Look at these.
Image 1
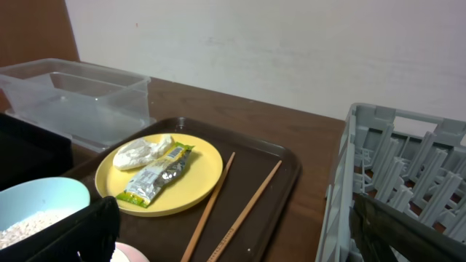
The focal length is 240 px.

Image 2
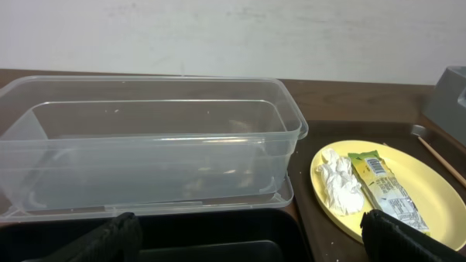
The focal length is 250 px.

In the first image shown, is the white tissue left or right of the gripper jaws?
left
